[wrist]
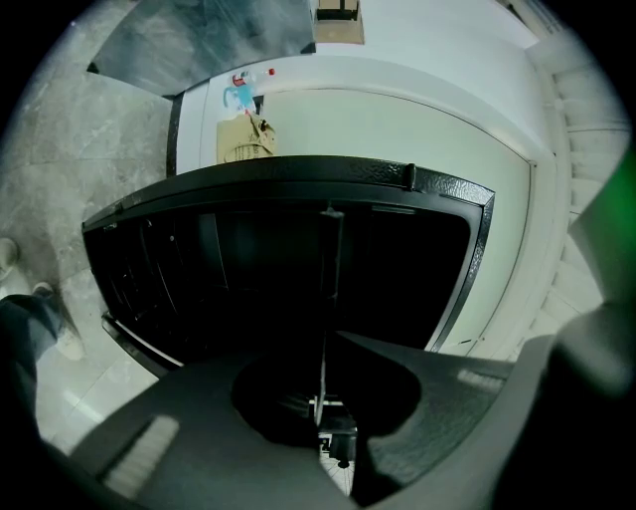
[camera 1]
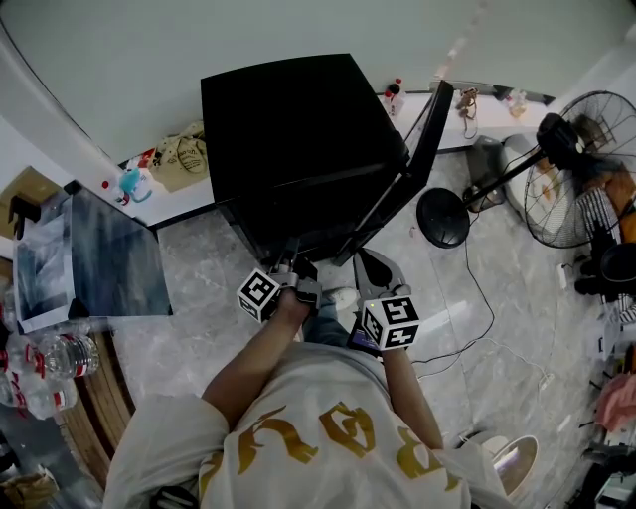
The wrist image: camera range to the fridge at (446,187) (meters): 0.096
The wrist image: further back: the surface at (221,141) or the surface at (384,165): surface at (221,141)
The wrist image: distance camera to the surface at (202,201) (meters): 0.126
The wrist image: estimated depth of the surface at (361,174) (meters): 0.100
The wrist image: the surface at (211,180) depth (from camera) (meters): 0.110
